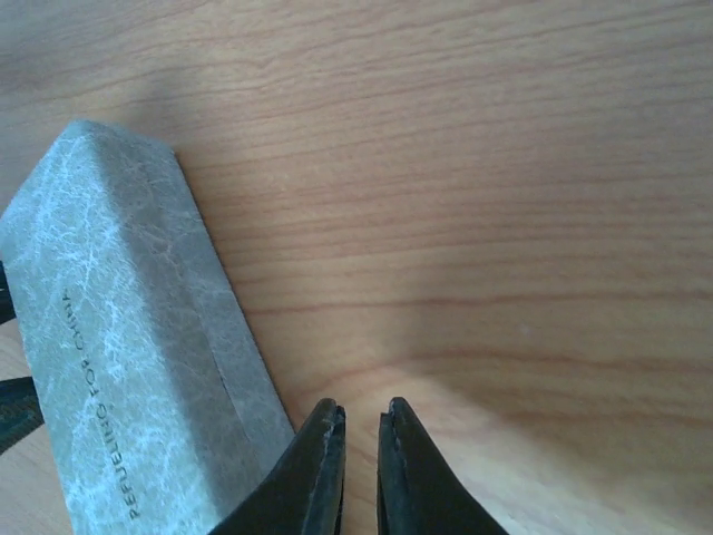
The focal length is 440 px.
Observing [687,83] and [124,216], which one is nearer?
[687,83]

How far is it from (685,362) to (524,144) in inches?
2.08

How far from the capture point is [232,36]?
5.44 inches

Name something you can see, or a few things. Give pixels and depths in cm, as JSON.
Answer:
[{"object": "grey case", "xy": [124, 369], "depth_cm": 11.0}]

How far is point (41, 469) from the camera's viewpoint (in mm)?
209

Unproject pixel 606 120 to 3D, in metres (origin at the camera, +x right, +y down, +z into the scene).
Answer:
(0.050, -0.029, 0.086)

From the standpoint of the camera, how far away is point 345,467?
0.119m

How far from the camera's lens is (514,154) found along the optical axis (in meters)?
0.095

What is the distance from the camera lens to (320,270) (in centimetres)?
12.3

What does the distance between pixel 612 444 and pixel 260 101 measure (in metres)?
0.126

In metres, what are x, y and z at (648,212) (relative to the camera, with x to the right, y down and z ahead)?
(0.056, -0.010, 0.083)

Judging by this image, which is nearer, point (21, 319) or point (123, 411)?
point (123, 411)

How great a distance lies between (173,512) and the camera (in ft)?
0.325

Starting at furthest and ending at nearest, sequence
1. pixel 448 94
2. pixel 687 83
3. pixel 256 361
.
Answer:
pixel 256 361
pixel 448 94
pixel 687 83

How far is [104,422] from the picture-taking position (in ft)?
0.374

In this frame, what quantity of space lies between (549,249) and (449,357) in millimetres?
34

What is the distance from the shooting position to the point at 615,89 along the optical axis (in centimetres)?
8.5

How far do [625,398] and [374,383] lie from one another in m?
0.057
